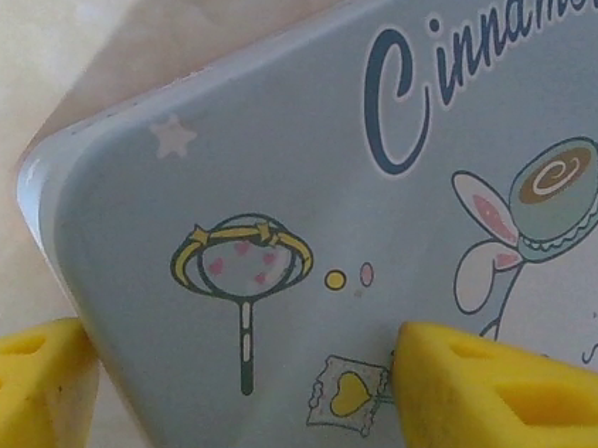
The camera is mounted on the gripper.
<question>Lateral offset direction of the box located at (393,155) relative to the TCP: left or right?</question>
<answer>Right</answer>
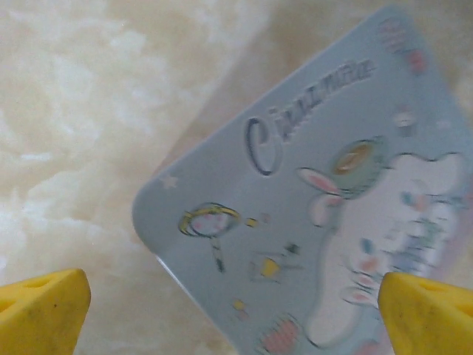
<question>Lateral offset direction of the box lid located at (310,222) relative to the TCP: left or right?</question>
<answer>Right</answer>
